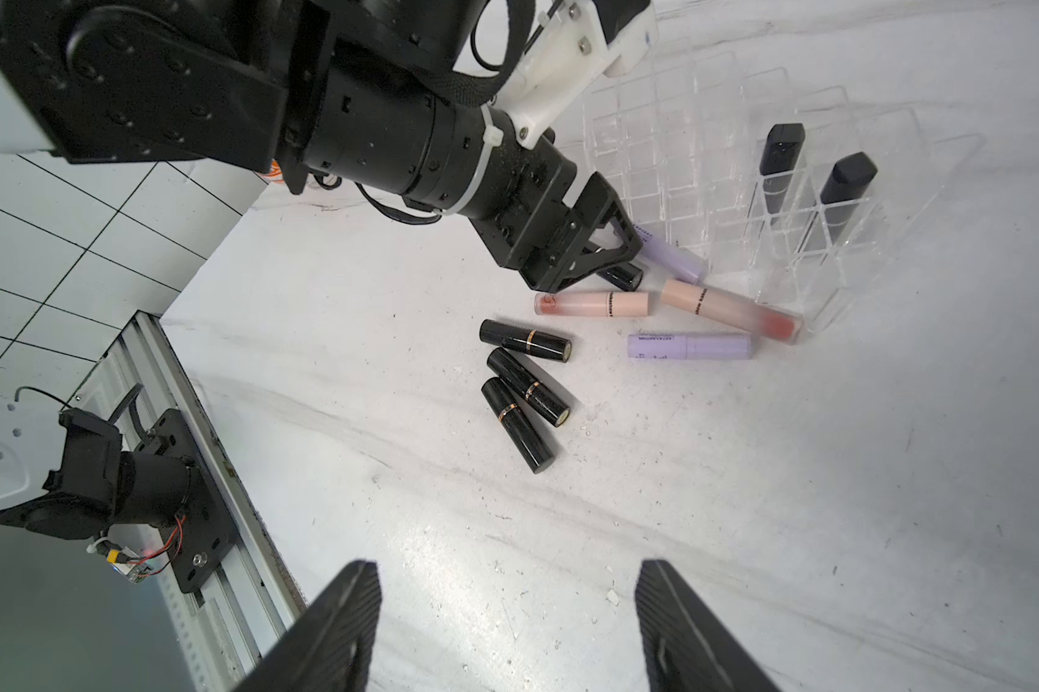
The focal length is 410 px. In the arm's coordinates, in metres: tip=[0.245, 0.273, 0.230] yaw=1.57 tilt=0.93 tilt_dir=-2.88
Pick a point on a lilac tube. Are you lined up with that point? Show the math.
Lilac tube: pixel (729, 346)
Spot straight below the gripper: (612, 560)
Gap right in the picture ≈ 0.094 m
Gap up in the picture ≈ 0.128 m
Picture right, in the arm's axes = (cos(yaw), sin(yaw)) = (cos(1.57), sin(1.57)) = (0.001, 1.000)
Picture up, in the arm's axes = (-sin(yaw), cos(yaw)) = (-1.000, 0.001)
Move = gap right · picture right + gap up · picture up = 0.094 · (0.001, 1.000) + 0.128 · (-1.000, 0.001) = (-0.128, 0.094) m
Goal = tip + move = (0.245, 0.273) + (-0.128, 0.094) = (0.117, 0.367) m
Distance to move = √((-0.128)² + 0.094²) = 0.159 m
Lined up (within 0.02 m)? 0.159 ≥ 0.02, so no
